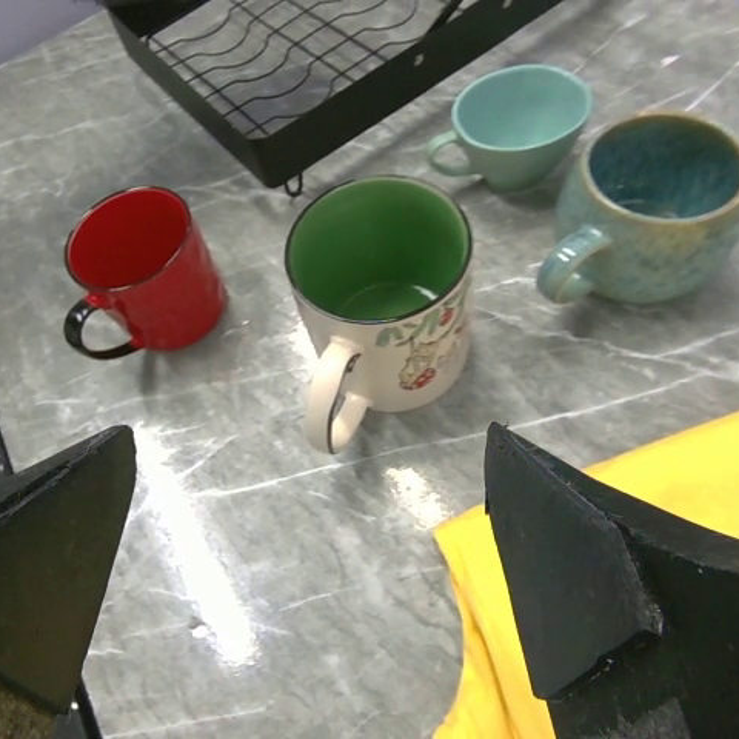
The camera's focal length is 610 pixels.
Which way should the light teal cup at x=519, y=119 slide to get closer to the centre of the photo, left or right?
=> Left
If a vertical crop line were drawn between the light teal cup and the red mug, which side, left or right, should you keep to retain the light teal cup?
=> Right
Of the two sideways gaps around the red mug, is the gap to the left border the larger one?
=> No
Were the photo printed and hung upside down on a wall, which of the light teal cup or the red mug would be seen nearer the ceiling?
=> The red mug
